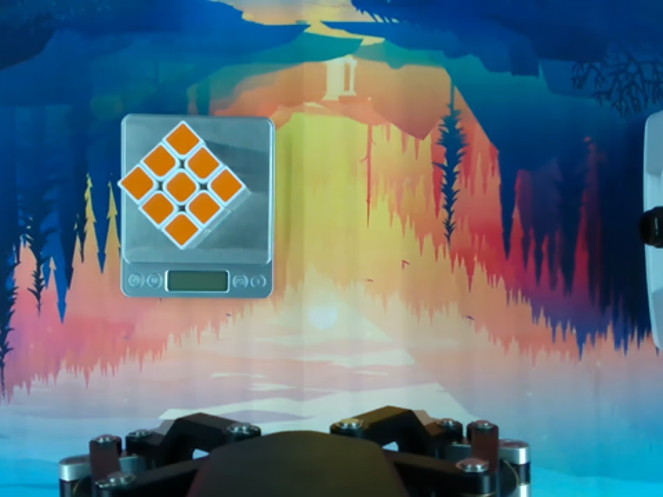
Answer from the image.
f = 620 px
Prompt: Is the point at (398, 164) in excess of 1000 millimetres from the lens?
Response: no

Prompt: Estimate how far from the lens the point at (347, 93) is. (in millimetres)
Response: about 452 millimetres

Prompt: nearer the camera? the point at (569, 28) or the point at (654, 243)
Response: the point at (654, 243)

